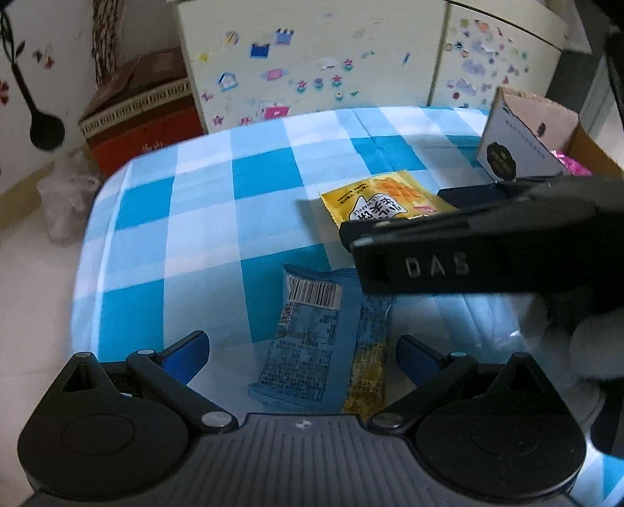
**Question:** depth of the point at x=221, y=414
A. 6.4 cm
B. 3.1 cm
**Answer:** A.

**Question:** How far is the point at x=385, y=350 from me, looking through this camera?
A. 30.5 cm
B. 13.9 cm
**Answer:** B.

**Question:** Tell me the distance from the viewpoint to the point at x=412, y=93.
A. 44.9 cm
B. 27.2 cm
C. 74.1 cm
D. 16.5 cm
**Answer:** B.

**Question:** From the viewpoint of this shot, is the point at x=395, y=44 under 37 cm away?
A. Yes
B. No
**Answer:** A.

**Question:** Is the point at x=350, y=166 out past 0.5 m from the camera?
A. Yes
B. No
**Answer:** B.

